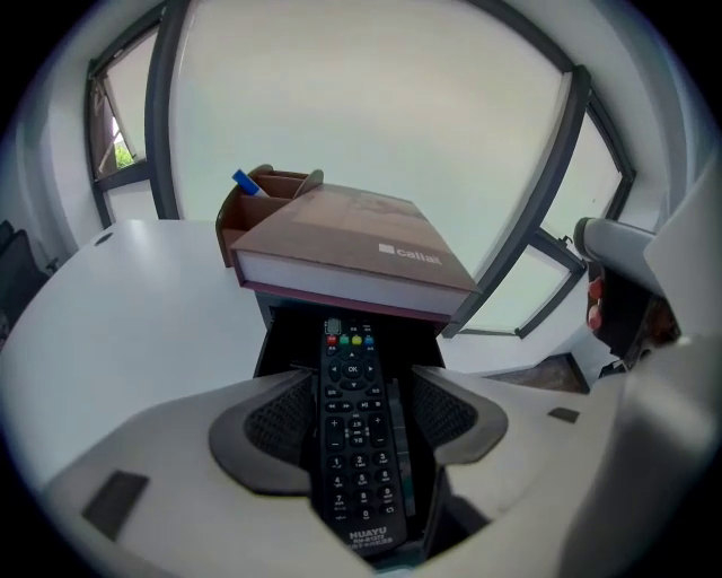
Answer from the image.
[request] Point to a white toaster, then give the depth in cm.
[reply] Can't see any white toaster.
[request] Give a pixel on the brown book, and its distance along the optical axis in cm.
[reply] (340, 254), 10.1 cm
